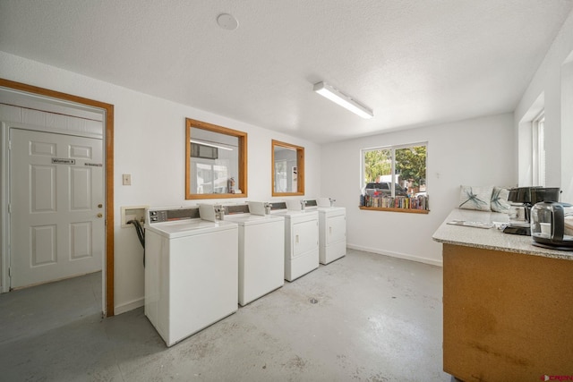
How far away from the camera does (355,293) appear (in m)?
2.60

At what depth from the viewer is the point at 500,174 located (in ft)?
10.3

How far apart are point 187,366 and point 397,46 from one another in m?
2.88

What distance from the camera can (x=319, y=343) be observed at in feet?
5.79

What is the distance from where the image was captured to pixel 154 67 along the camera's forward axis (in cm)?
187

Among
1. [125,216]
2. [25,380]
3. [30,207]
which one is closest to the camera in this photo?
[25,380]

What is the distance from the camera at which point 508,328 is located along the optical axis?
3.76 feet

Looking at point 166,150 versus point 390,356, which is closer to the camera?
point 390,356

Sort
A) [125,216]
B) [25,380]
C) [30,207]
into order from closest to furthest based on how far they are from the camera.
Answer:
[25,380]
[125,216]
[30,207]

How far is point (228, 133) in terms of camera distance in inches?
128

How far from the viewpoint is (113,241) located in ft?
7.06

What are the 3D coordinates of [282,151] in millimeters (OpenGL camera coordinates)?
(-121, 1187, -6246)

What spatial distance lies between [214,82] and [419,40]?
5.98 feet

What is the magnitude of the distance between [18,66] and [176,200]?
169 centimetres

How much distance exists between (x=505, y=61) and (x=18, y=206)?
18.2 feet

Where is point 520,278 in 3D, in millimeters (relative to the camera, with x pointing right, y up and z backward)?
(1264, -474, -1119)

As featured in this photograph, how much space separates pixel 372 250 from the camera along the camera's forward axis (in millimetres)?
4285

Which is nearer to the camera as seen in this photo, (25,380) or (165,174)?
(25,380)

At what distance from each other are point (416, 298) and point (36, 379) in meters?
3.45

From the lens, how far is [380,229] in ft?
13.8

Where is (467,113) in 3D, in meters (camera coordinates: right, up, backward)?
(2.67, 1.15, -3.05)

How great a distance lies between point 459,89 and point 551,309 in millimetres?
2215

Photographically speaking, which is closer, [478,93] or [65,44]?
[65,44]
